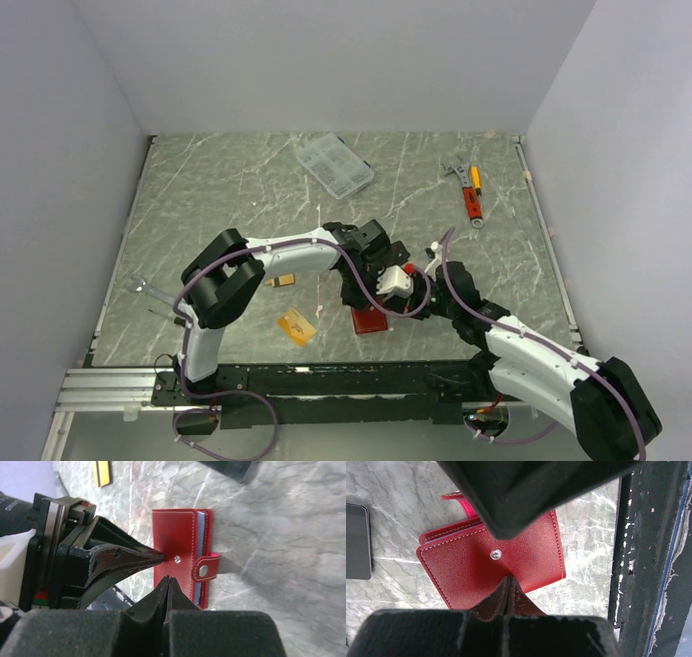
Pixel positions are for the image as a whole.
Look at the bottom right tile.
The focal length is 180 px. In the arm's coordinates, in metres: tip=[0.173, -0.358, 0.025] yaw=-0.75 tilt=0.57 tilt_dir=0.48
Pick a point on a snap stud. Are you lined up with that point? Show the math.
Snap stud: pixel (495, 555)
Where the gripper would land: (508, 573)
Gap right in the image ≈ -0.013 m
Gap up in the image ≈ 0.024 m
Image right, in the arm's axes = (cos(yaw), sin(yaw)) = (cos(-0.75), sin(-0.75)) = (0.732, -0.682)
Image up, in the arm's axes = (-sin(yaw), cos(yaw)) = (0.682, 0.732)
Move = gap right × image right + gap up × image up = -0.013 × (0.732, -0.682) + 0.024 × (0.682, 0.732) = (0.007, 0.026) m
Target = tip + move = (0.173, -0.358) + (0.007, 0.026) = (0.180, -0.332) m
Length of the move = √(0.007² + 0.026²) = 0.027 m
Lined up (within 0.02 m)? 0.027 ≥ 0.02, so no
